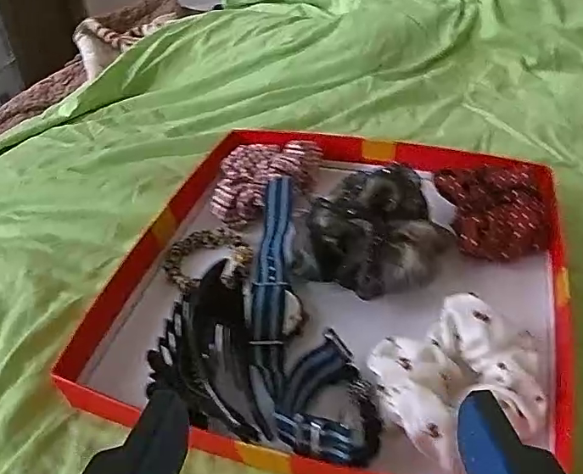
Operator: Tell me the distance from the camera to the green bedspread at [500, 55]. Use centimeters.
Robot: approx. 56.6 centimetres
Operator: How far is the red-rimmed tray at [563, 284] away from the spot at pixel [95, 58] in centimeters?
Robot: approx. 62.5 centimetres
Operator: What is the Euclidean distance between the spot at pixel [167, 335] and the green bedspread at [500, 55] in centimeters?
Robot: approx. 51.4 centimetres
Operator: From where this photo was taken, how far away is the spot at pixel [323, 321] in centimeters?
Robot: approx. 29.7 centimetres
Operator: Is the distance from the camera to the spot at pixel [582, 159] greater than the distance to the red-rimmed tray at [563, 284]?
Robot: yes
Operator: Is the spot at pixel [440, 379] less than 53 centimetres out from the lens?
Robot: yes
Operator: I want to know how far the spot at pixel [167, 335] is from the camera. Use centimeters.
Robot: approx. 25.8 centimetres
